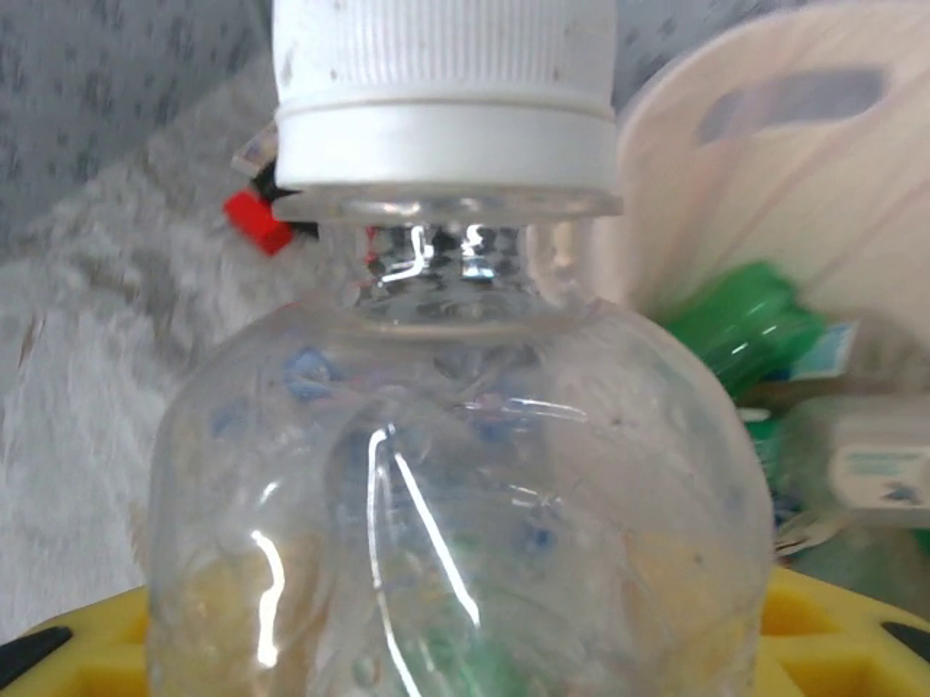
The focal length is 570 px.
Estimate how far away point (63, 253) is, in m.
0.54
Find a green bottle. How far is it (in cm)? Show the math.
Pixel: (744, 325)
Endpoints: (710, 284), (782, 368)
Span in the image = sqrt((782 - 710)**2 + (368 - 284)**2) = 111 px
Real span ~ 6.5 cm
Distance = focal length * real span / span in the image = 570 * 6.5 / 111 = 33.4 cm
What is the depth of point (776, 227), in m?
0.31
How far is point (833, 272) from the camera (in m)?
0.33
